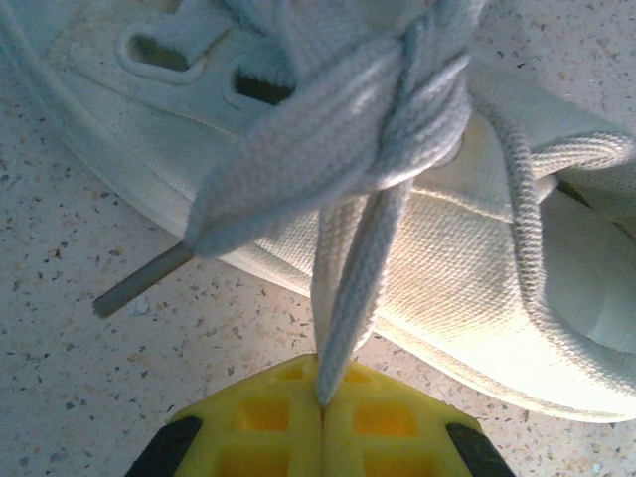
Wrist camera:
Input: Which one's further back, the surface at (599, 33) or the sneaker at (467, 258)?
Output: That's the surface at (599, 33).
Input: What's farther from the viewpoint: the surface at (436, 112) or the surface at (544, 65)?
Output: The surface at (544, 65) lies farther out.
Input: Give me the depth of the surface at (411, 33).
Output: Approximately 2.5 inches.
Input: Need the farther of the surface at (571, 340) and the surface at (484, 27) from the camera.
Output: The surface at (484, 27) is deeper.
